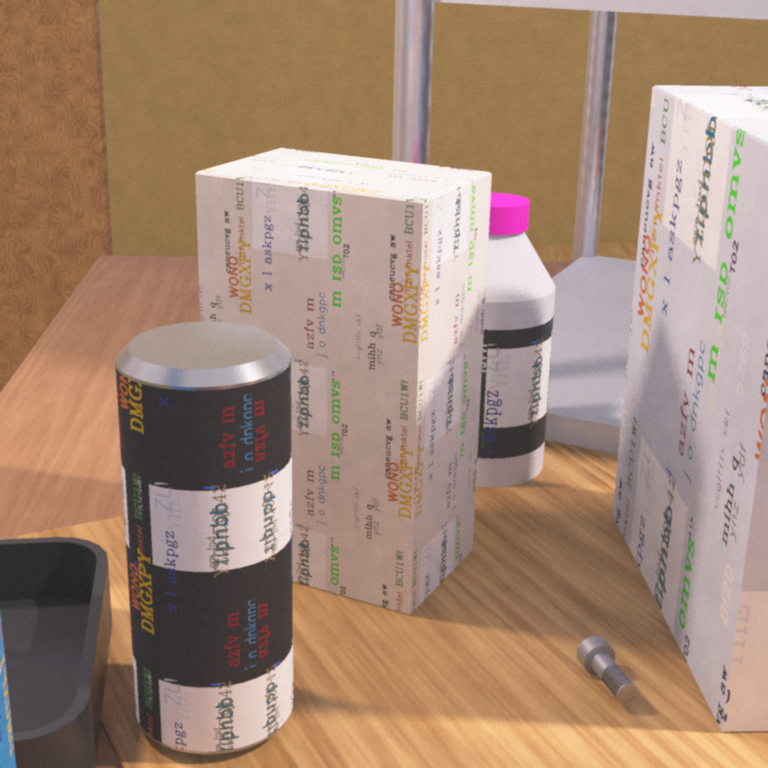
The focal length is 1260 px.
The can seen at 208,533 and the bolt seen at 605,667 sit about 6.2 inches from each other.
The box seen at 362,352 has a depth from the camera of 18.3 inches.
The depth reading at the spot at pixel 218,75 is 140.8 inches.
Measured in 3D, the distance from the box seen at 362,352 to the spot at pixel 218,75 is 128.5 inches.
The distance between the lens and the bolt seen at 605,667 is 17.5 inches.
